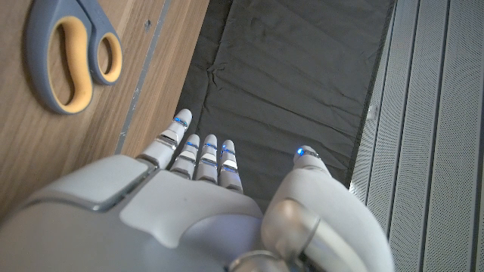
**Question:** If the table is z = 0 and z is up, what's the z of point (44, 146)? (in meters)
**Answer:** approx. 0.00 m

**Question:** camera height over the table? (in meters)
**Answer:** approx. 0.12 m

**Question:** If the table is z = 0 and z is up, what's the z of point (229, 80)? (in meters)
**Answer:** approx. 0.14 m

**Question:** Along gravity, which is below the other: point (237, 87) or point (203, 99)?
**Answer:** point (203, 99)

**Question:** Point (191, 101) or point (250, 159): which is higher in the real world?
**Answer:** point (250, 159)

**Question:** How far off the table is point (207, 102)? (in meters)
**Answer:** approx. 0.08 m

